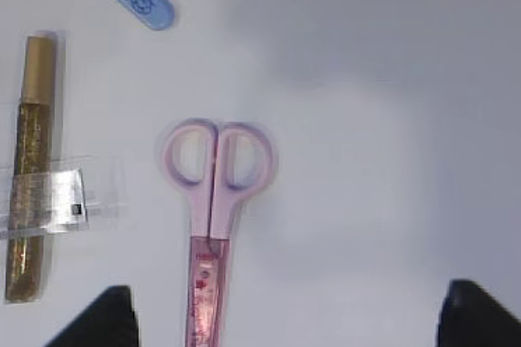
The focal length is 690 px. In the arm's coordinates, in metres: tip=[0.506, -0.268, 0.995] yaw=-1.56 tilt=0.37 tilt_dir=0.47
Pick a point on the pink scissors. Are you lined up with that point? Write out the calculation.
Pink scissors: at (207, 253)
Where the gripper would land: (349, 171)
Offset right in the picture ≈ -0.066 m
Offset up in the picture ≈ -0.039 m
Picture right, in the arm's axes = (cos(yaw), sin(yaw)) = (cos(-1.56), sin(-1.56)) = (0.011, -1.000)
Picture up, in the arm's axes = (-sin(yaw), cos(yaw)) = (1.000, 0.011)
Move = offset right * picture right + offset up * picture up = -0.066 * (0.011, -1.000) + (-0.039) * (1.000, 0.011) = (-0.040, 0.066) m
New position = tip + move = (0.506, -0.268) + (-0.040, 0.066) = (0.466, -0.202) m
Length of the move = sqrt((-0.040)^2 + 0.066^2) = 0.077 m
Lined up (within 0.02 m)? 0.077 >= 0.02, so no
